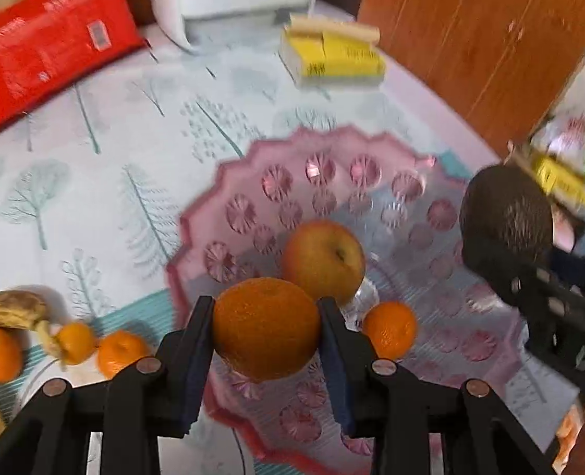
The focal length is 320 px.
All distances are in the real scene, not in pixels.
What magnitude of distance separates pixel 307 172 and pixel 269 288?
181 mm

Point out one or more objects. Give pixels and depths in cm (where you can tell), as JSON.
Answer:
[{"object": "small tangerine", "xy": [389, 329], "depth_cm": 21.6}, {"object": "orange", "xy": [266, 328], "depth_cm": 9.7}, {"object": "pink scalloped glass dish", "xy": [315, 185]}, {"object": "yellow box", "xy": [333, 52], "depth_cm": 37.6}, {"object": "worktop", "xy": [55, 164], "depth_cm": 28.2}, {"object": "red package", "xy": [39, 44], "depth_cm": 26.2}]

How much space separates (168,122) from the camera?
0.34 metres

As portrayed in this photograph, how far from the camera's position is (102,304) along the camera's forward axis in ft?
0.74

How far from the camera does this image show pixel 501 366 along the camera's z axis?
189 mm

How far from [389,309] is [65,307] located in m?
0.26

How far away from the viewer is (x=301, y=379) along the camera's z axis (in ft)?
0.68

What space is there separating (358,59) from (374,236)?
261 mm

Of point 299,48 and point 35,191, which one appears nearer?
point 35,191

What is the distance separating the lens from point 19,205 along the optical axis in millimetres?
249

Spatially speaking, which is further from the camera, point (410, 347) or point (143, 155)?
point (143, 155)

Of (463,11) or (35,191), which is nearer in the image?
(35,191)

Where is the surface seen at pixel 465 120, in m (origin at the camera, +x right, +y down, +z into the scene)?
(1.028, -0.663, 1.585)

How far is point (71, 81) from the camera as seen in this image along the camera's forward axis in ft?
1.17

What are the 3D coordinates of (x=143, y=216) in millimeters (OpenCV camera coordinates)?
(-137, -19, 272)

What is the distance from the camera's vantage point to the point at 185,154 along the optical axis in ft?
1.03

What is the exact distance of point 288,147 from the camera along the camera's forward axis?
0.26 metres

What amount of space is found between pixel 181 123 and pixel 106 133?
0.09 m
